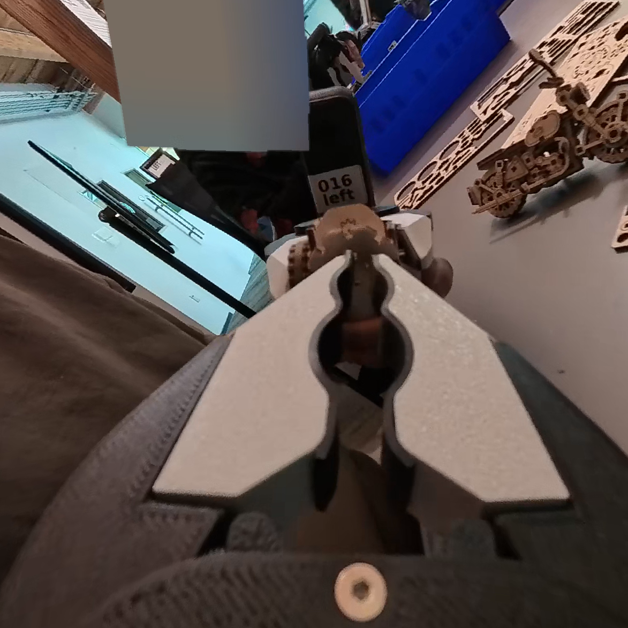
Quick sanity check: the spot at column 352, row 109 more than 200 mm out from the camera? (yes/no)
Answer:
yes
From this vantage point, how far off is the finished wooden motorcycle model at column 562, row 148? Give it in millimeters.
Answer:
roughly 264 mm
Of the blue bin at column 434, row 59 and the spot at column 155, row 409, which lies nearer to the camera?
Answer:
the spot at column 155, row 409
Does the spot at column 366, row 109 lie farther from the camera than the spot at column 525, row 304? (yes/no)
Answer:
yes
